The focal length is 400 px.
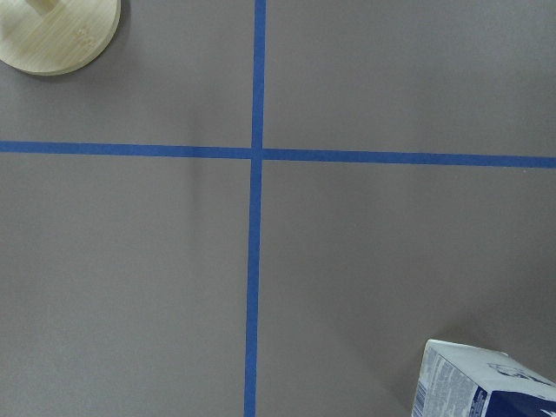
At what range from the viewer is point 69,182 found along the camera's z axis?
36.4 cm

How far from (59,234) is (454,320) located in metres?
0.363

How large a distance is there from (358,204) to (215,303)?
15.6 cm

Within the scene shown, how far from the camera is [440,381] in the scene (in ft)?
1.041

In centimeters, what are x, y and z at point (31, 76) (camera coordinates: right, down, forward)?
(-22.4, -12.2, 36.6)

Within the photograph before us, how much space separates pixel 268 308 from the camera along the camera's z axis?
362mm

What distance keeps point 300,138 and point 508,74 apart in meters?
0.201

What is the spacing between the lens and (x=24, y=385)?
1.174ft

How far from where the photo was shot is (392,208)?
1.201 ft

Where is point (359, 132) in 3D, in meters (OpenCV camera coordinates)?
(0.073, -0.071, 0.368)

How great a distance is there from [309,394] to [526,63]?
36.1 cm

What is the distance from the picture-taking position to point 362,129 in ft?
1.206

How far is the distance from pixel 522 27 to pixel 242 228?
0.319m

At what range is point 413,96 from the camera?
0.369 metres

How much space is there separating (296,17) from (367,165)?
15.0 centimetres

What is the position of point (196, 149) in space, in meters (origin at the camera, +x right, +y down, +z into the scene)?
(-0.074, -0.055, 0.365)

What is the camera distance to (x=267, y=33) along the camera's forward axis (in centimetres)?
36.9

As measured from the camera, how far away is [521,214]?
0.367 meters
